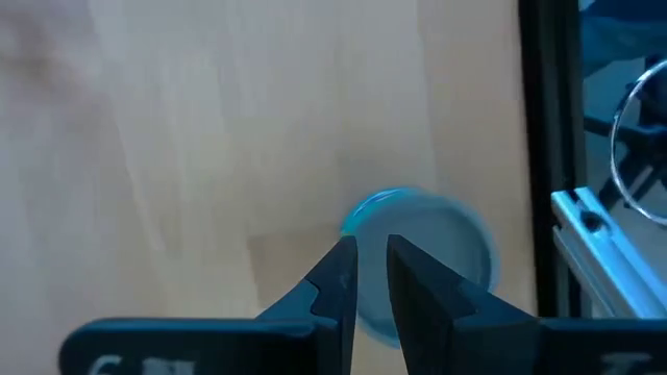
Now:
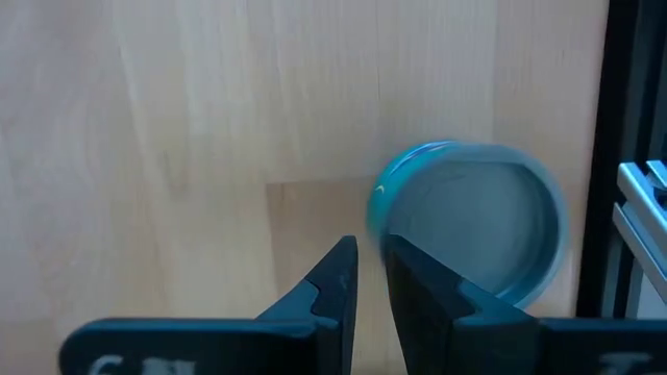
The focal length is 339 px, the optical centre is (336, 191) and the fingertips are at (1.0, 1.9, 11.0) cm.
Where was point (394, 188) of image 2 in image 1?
[353, 228]
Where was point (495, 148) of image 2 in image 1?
[437, 197]
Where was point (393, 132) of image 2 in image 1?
[351, 185]
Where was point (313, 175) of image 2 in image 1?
[285, 227]
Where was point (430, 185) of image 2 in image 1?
[385, 228]
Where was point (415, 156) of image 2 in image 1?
[369, 205]
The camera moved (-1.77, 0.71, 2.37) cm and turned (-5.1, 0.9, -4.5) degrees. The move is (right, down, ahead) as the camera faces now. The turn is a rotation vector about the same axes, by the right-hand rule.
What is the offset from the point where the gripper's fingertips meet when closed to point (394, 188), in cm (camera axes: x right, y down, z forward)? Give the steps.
In image 1: (353, 228)
Lens distortion: small
Without the rotation = (353, 228) rotated by (5.1, -0.9, 4.5) degrees = (346, 199)
Disparity in x = 346 - 394 = -48 px
Pixels from centre = 346 - 336 = 10 px
Depth = (focal length × move right - pixels from centre × move ahead) / disparity = (339 × (-1.77) - 10 × 2.37) / (-48) = (-600.03 - 23.7) / (-48) = -623.73 / (-48) = 13.0 cm
Right of the camera = (x - centre x) × depth / focal length = (394 - 336) × 13.0 / 339 = 2.2 cm
Down from the camera = (y - centre y) × depth / focal length = (188 - 191) × 13.0 / 339 = -0.1 cm
Offset = (right, down, depth) - fingertips = (2.2, -0.1, 13.0) - (1.0, 1.9, 11.0) = (1.2, -2.0, 2.0) cm
Between the fingers? no
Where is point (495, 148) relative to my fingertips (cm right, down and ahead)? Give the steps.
In image 1: (437, 197)
Lens distortion: small
Without the rotation = (437, 197) rotated by (5.1, -0.9, 4.5) degrees = (432, 175)
Disparity in x = 432 - 495 = -63 px
Pixels from centre = 432 - 336 = 96 px
Depth = (focal length × move right - pixels from centre × move ahead) / disparity = (339 × (-1.77) - 96 × 2.37) / (-63) = (-600.03 - 227.52) / (-63) = -827.55 / (-63) = 13.1 cm
Right of the camera = (x - centre x) × depth / focal length = (495 - 336) × 13.1 / 339 = 6.1 cm
Down from the camera = (y - centre y) × depth / focal length = (148 - 191) × 13.1 / 339 = -1.7 cm
Offset = (right, down, depth) - fingertips = (6.1, -1.7, 13.1) - (1.0, 1.9, 11.0) = (5.1, -3.6, 2.1) cm
Between the fingers? no
